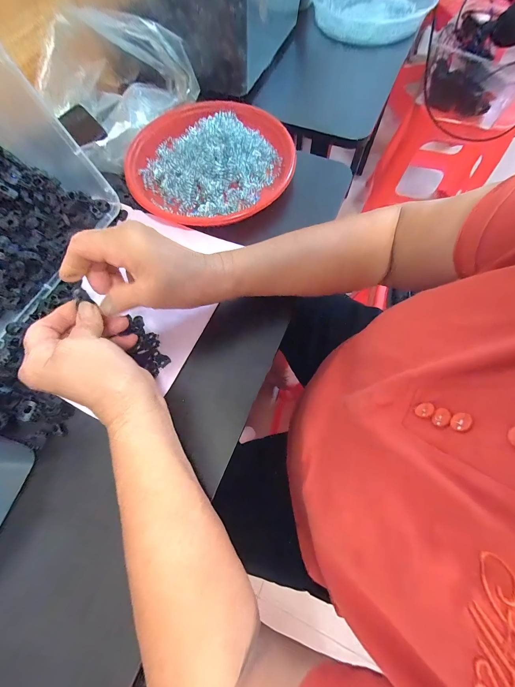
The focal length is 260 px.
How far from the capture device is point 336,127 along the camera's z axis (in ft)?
2.572

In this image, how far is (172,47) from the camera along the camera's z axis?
0.396m

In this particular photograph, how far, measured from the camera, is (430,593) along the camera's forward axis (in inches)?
5.17

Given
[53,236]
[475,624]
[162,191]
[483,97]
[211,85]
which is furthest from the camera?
[483,97]

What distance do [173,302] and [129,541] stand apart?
187 millimetres

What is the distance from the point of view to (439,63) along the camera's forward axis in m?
0.816

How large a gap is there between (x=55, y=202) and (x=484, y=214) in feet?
1.535

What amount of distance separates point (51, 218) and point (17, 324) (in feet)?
0.477

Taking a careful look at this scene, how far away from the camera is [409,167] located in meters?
1.195

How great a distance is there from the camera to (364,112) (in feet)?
2.357

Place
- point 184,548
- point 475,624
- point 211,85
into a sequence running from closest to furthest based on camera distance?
1. point 475,624
2. point 184,548
3. point 211,85

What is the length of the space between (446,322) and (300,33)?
2.314 ft

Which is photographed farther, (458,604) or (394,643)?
(394,643)

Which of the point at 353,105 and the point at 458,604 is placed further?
the point at 353,105

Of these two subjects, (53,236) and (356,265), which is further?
(53,236)

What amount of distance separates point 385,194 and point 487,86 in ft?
2.038

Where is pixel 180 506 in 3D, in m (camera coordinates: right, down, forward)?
(-0.059, 0.124, 0.199)

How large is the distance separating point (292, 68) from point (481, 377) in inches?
31.85

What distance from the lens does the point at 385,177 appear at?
1333 millimetres

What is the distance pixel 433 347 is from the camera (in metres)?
0.194

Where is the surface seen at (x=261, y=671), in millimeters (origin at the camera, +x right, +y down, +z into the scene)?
(3, 222, 178)

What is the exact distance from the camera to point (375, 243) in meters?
0.284

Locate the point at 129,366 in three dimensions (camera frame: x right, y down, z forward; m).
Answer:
(-0.107, 0.019, 0.220)
